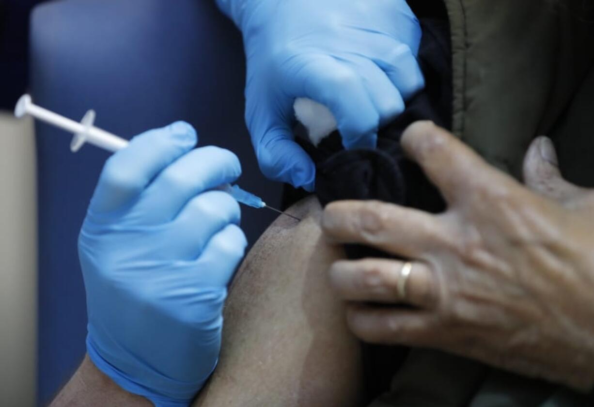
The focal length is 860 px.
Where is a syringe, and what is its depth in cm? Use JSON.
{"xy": [112, 142], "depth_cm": 46.0}
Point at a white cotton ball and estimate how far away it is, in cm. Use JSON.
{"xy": [315, 118], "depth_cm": 48.4}
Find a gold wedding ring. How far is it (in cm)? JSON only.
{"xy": [404, 279], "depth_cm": 39.2}
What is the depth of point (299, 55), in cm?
48.0
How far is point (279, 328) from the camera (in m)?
0.451
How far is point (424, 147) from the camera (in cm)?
40.4
